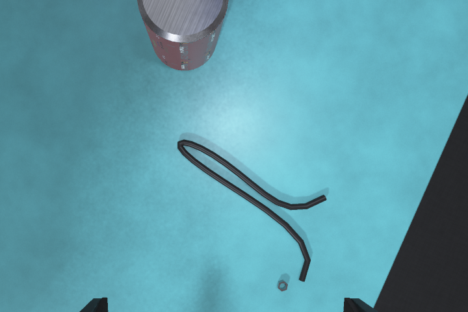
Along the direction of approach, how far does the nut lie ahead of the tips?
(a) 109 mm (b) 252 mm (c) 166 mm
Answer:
(b) 252 mm
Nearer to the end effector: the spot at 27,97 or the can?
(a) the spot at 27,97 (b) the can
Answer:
(b) the can
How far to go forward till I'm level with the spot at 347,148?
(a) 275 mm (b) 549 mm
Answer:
(a) 275 mm
